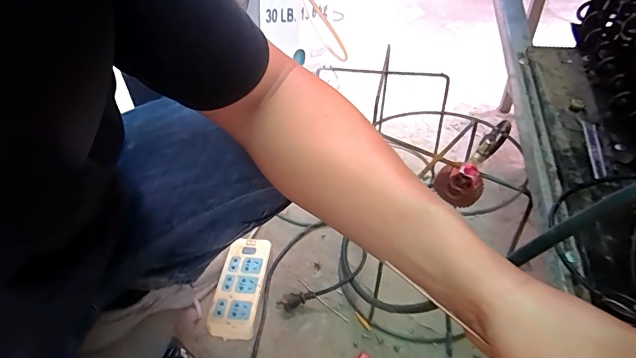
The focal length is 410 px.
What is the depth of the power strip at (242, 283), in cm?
70.7
